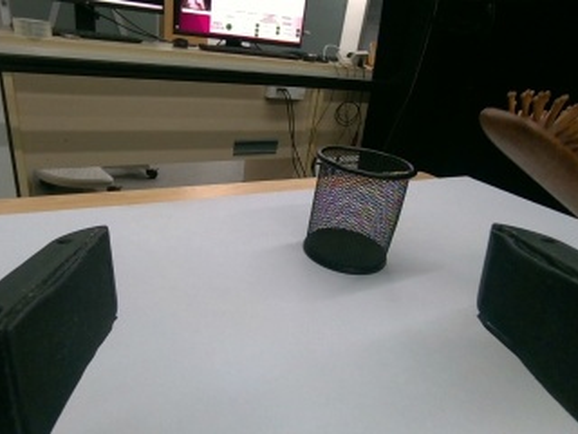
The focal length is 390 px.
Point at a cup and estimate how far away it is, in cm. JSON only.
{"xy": [363, 178], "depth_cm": 32.3}
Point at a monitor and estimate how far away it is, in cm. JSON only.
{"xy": [253, 22], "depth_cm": 175.1}
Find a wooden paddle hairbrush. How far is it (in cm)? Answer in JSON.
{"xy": [573, 150], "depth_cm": 22.1}
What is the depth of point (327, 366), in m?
0.255
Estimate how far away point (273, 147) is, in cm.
173.4
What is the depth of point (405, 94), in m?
1.464
